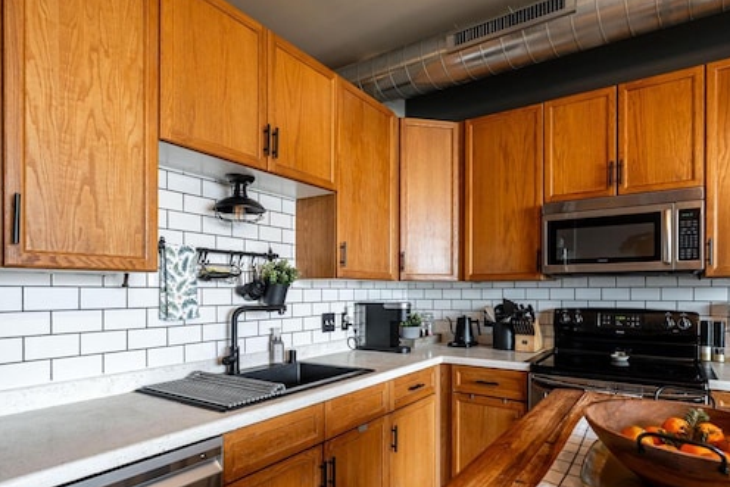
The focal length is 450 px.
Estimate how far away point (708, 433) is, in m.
0.775
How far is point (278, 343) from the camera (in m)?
2.320
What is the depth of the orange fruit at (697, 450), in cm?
67.6
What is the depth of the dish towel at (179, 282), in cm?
187.0
